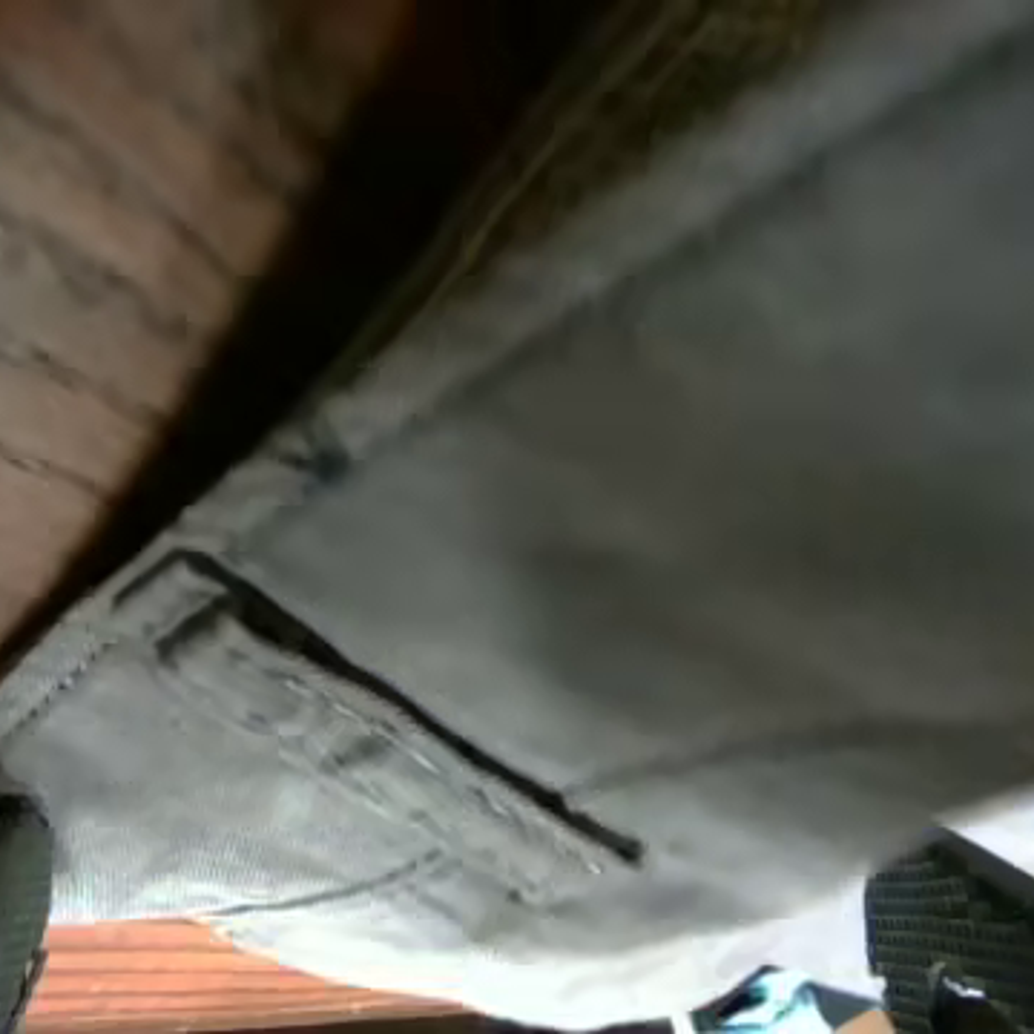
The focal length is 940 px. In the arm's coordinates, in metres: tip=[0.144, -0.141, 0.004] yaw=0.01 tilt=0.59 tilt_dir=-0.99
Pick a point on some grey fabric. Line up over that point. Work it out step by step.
Grey fabric: pixel (693, 432)
Going straight down, the gripper lands at: (456, 849)
Offset right in the image ~ 0.021 m
Offset up in the image ~ 0.047 m
Image right, in the arm's axes = (cos(yaw), sin(yaw)) = (cos(0.01), sin(0.01)) = (1.000, 0.010)
Image up, in the arm's axes = (-sin(yaw), cos(yaw)) = (-0.010, 1.000)
Move = offset right * image right + offset up * image up = 0.021 * (1.000, 0.010) + 0.047 * (-0.010, 1.000) = (0.021, 0.047) m
Goal = tip + move = (0.144, -0.141) + (0.021, 0.047) = (0.165, -0.094) m
Distance to move = sqrt(0.021**2 + 0.047**2) = 0.051 m
Lined up before moving (within 0.02 m)? 0.051 >= 0.02, so no
